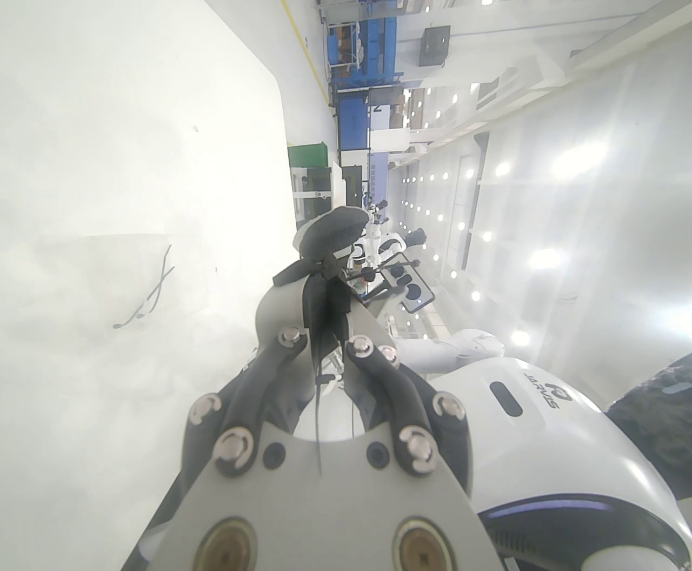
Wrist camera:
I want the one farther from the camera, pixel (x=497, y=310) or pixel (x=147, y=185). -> pixel (x=497, y=310)
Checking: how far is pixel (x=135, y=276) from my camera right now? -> 0.26 meters
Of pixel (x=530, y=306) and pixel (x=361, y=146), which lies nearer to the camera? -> pixel (x=530, y=306)
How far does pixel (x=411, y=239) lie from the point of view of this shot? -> 2.78 meters
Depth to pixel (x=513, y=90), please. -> 4.29 meters
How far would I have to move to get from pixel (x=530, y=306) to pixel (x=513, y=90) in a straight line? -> 3.88 meters
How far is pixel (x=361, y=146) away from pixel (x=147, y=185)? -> 6.36 meters
